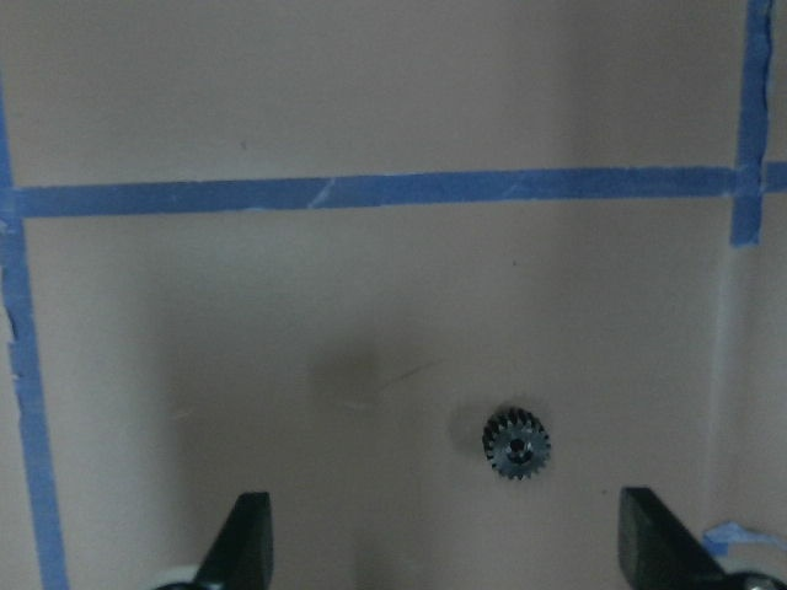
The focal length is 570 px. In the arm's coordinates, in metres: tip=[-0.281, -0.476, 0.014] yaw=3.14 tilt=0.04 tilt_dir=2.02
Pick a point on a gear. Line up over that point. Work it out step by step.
Gear: pixel (514, 443)
Spot straight below the gripper: (430, 442)
Error right in the picture ≈ 0.029 m
Error up in the picture ≈ 0.001 m
Picture right, in the arm's axes = (cos(yaw), sin(yaw)) = (cos(3.14), sin(3.14)) = (-1.000, 0.002)
Picture up, in the arm's axes = (-sin(yaw), cos(yaw)) = (-0.002, -1.000)
Move = error right · picture right + error up · picture up = 0.029 · (-1.000, 0.002) + 0.001 · (-0.002, -1.000) = (-0.029, -0.001) m
Goal = tip + move = (-0.281, -0.476) + (-0.029, -0.001) = (-0.310, -0.477) m
Distance to move = √((-0.029)² + (-0.001)²) = 0.029 m
Lined up before moving (within 0.02 m)? 0.029 ≥ 0.02, so no
